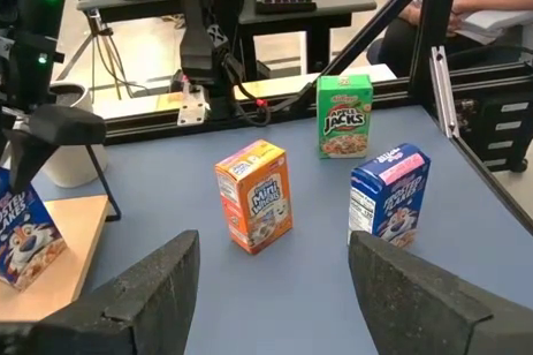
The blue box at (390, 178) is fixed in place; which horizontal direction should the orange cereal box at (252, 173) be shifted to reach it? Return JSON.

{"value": "right"}

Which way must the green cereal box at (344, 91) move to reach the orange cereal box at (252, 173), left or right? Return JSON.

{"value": "left"}

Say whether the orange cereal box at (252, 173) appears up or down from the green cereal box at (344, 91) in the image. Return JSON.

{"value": "down"}

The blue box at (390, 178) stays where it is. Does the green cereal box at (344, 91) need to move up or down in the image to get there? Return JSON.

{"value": "down"}

